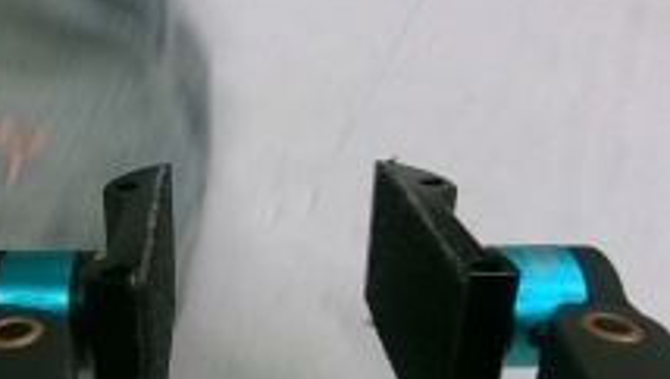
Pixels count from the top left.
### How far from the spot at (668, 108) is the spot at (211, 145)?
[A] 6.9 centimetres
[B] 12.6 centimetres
B

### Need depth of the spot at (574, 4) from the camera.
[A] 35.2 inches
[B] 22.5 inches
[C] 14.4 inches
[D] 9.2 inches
D

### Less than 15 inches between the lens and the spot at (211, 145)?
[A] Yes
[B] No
A

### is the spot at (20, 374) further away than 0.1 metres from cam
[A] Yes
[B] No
B

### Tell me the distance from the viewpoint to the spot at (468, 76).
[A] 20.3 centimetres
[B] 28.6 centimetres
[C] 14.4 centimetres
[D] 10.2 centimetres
A

